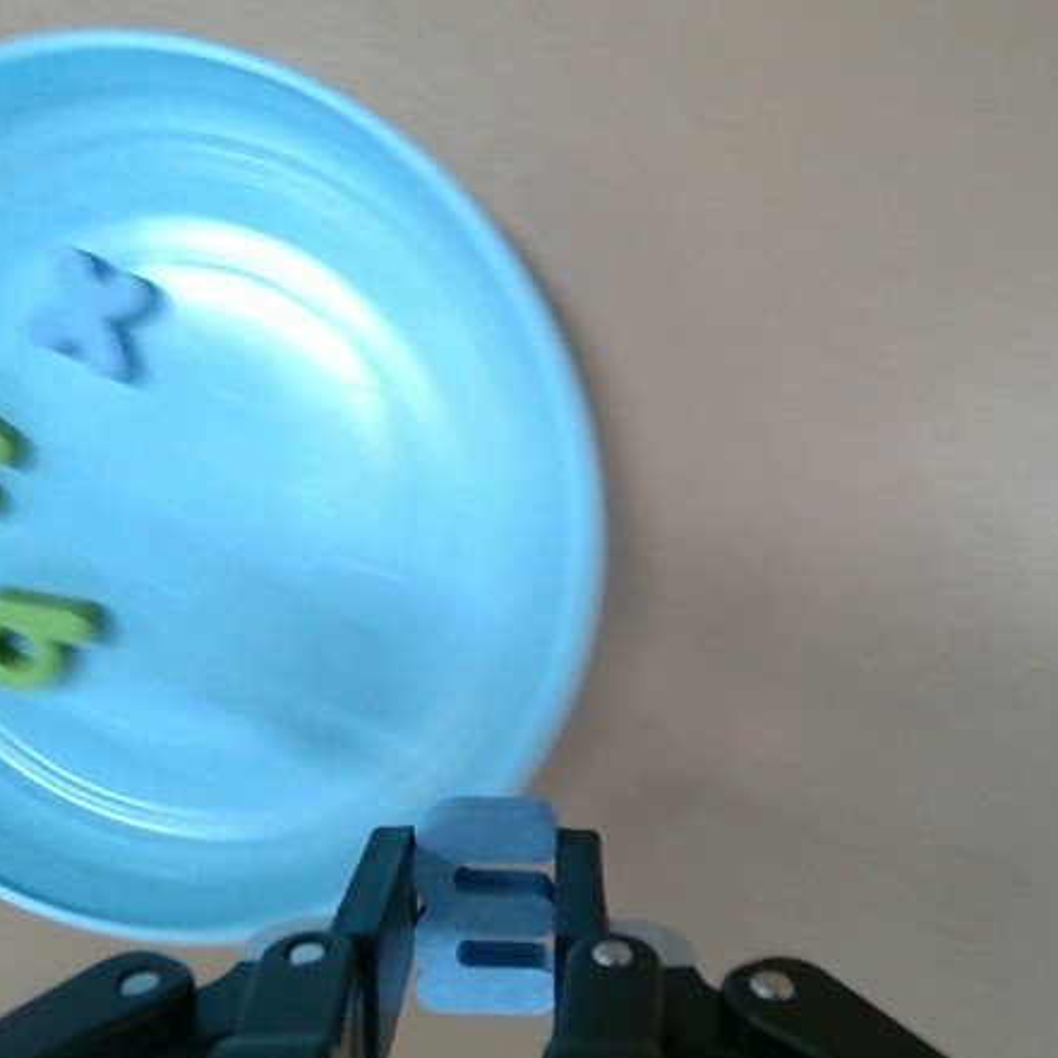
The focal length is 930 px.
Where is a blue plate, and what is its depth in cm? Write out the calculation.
Location: (317, 509)
Endpoints: (184, 39), (184, 941)
Apparent size = 941 - 39 = 902 px
Physical size ≈ 19.7 cm
Distance from the camera = focal length × physical size / apparent size = 930 × 19.7 / 902 = 20.3 cm
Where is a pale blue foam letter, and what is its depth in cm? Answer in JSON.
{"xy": [485, 922], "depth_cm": 15.1}
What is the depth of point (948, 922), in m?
0.236
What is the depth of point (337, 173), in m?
0.198
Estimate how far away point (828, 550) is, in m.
0.219
